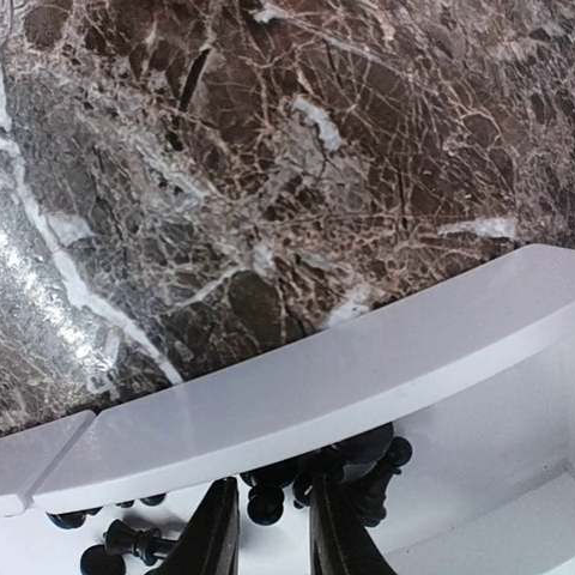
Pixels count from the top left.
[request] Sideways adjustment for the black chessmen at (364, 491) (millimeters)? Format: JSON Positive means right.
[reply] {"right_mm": 23}
